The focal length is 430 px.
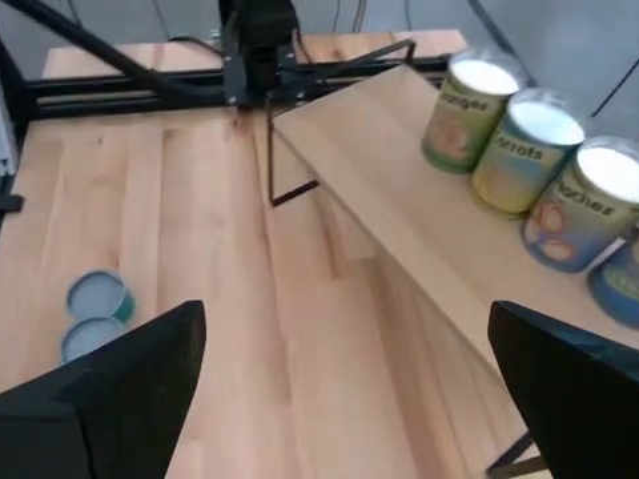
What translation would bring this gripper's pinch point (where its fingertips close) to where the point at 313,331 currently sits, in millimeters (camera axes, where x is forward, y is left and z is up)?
(382, 16, -86)

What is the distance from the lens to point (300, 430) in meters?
0.430

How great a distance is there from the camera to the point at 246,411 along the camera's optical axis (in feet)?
1.430

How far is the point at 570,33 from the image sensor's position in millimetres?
2688

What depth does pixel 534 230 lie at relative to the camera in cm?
38.3

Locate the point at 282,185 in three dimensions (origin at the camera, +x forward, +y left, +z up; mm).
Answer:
(609, 52, 76)

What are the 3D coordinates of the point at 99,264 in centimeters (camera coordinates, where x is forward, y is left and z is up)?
(51.8, 27.0, -3.0)

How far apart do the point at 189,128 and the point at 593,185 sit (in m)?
0.548

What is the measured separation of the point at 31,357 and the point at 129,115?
15.42 inches

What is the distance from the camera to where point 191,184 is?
1.969 feet

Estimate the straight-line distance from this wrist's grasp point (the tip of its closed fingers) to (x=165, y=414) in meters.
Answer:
0.049

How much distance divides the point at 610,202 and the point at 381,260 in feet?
0.912

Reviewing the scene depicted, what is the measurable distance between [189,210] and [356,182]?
0.843 ft

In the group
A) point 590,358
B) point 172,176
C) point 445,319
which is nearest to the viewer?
point 590,358

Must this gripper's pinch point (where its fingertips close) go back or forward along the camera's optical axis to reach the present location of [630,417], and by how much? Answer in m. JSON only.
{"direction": "back", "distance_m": 0.043}

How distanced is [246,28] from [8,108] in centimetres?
36.3

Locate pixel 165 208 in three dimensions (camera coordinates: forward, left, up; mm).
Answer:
(574, 207, 42)

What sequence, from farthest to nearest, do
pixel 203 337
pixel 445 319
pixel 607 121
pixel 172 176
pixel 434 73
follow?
pixel 607 121 > pixel 434 73 > pixel 172 176 > pixel 445 319 > pixel 203 337

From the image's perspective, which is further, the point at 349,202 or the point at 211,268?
the point at 211,268

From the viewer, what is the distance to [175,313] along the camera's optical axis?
0.311 ft

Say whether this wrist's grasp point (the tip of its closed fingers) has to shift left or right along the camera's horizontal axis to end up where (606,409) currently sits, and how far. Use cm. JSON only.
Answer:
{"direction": "right", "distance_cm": 3.9}

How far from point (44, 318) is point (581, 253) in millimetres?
547

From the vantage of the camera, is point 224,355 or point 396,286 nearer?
point 224,355

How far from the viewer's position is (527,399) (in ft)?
0.300

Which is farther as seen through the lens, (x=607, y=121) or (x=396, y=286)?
(x=607, y=121)

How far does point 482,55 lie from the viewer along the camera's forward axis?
0.398 meters

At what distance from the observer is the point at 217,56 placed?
77.3 centimetres
